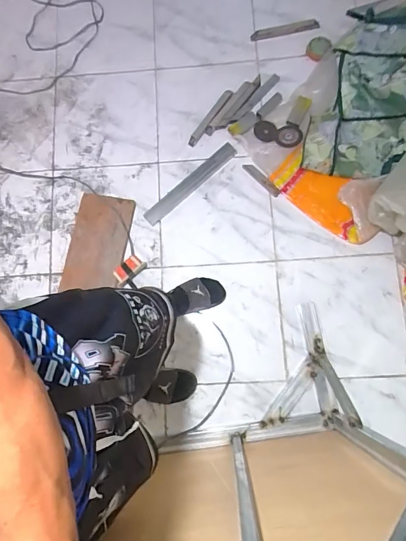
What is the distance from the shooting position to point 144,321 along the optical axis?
0.615 metres

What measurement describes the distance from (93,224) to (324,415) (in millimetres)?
946

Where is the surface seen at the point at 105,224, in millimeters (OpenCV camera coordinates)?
(-328, -155, 1244)

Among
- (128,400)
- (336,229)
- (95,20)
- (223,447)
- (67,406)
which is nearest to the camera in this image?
(67,406)

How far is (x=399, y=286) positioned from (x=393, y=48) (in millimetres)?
777

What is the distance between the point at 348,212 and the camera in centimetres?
121.9

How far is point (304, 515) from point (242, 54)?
146.3 centimetres

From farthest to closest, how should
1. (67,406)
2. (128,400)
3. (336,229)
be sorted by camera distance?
(336,229) > (128,400) > (67,406)

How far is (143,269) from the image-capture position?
122.2 centimetres

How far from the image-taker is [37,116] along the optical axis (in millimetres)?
1335

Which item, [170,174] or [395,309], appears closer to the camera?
[395,309]

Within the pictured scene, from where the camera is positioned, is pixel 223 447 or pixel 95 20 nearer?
pixel 223 447

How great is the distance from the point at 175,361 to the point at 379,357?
2.089ft

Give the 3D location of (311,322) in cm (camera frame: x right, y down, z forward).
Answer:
(33.7, 16.1, 115.0)

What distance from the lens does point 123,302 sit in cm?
58.3

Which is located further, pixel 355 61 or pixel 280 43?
pixel 280 43

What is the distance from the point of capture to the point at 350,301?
1209 millimetres

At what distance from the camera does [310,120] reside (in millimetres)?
1294

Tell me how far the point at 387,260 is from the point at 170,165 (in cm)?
78.8

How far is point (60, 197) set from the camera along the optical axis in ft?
4.210

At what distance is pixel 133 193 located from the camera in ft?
4.241

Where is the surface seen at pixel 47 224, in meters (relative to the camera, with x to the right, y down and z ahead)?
(-0.536, -0.159, 1.277)

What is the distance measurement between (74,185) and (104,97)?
0.390m
